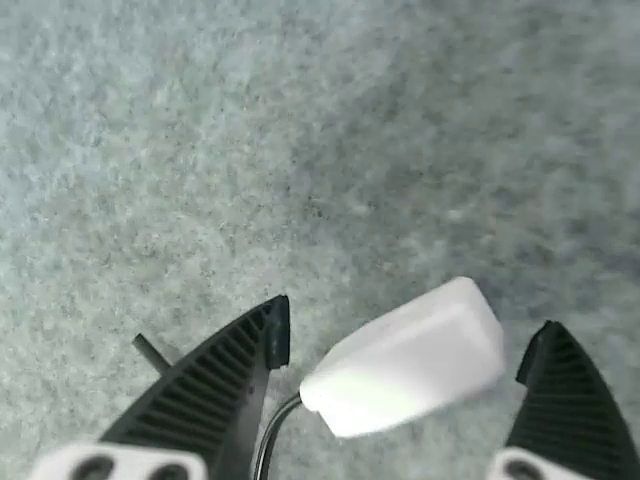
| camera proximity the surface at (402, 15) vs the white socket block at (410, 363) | white socket block at (410, 363) |
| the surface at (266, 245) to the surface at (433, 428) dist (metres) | 0.08 |
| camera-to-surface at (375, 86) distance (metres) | 0.14 |
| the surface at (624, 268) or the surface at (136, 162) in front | surface at (624, 268) |
